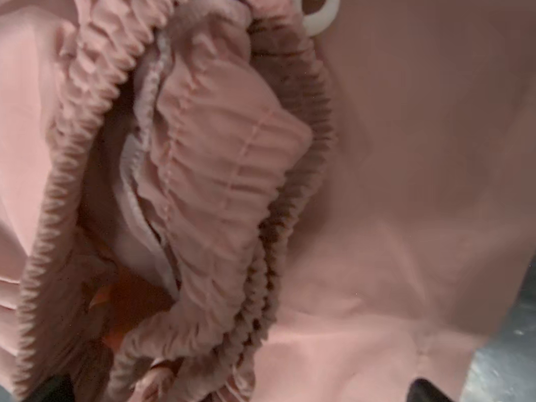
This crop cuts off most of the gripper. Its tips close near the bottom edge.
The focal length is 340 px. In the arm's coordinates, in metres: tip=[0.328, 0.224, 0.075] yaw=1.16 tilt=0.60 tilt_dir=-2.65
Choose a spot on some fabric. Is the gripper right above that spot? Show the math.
Fabric: at (479, 50)
Where the gripper would land: (245, 386)
Offset right in the image ≈ 0.056 m
Offset up in the image ≈ 0.091 m
Image right, in the arm's axes = (cos(yaw), sin(yaw)) = (cos(1.16), sin(1.16)) = (0.399, 0.917)
Image up, in the arm's axes = (-sin(yaw), cos(yaw)) = (-0.917, 0.399)
Move = offset right · image right + offset up · image up = 0.056 · (0.399, 0.917) + 0.091 · (-0.917, 0.399) = (-0.061, 0.088) m
Target = tip + move = (0.328, 0.224) + (-0.061, 0.088) = (0.267, 0.312) m
Distance to move = √((-0.061)² + 0.088²) = 0.107 m
Lined up (within 0.02 m)? 0.107 ≥ 0.02, so no
